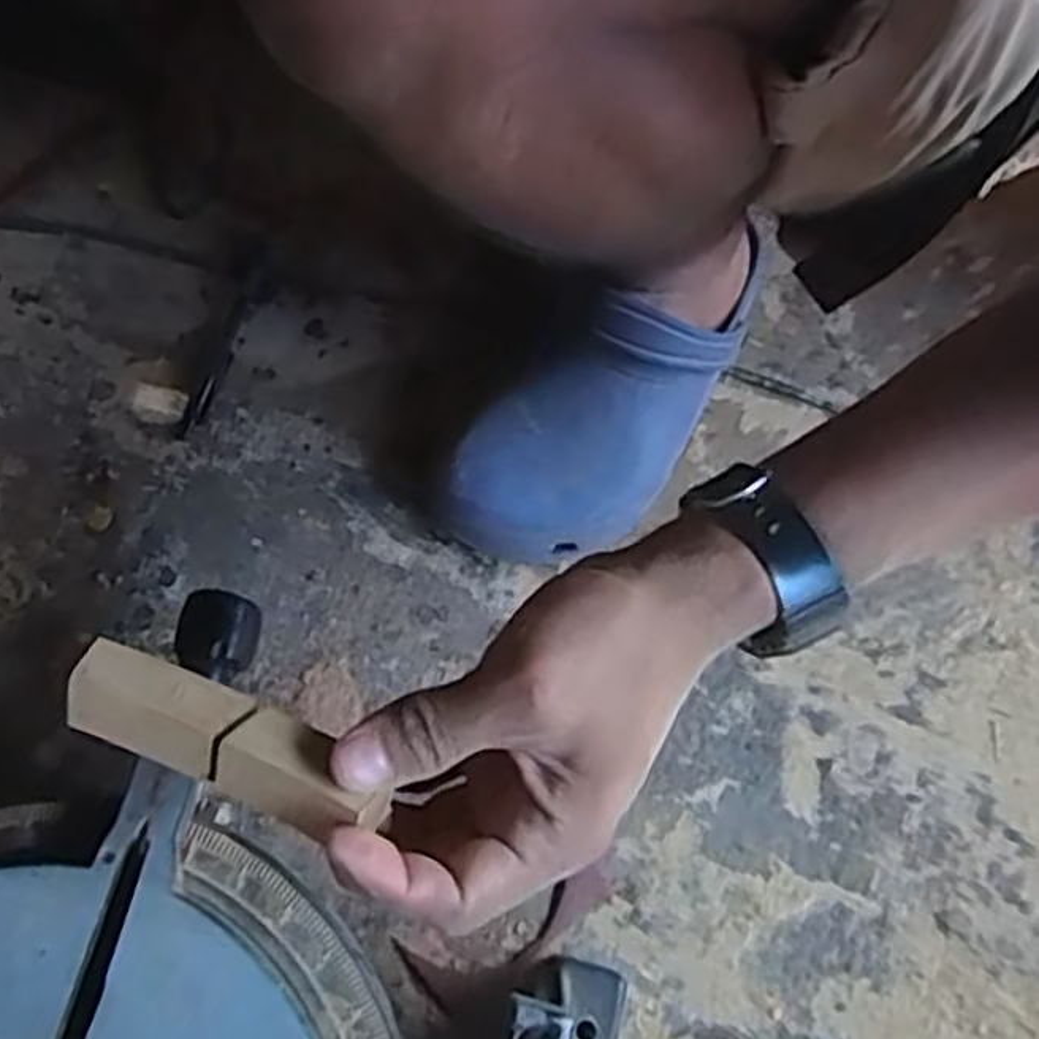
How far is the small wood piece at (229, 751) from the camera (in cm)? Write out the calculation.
Edge pixels: (71, 671), (386, 816)
Real span ≈ 10.6 cm
Span in the image = sqrt((386 - 71)^2 + (816 - 671)^2) = 347 px
Focal length ≈ 1030 px
Distance from the camera = focal length * real span / span in the image = 1030 * 10.6 / 347 = 31.5 cm
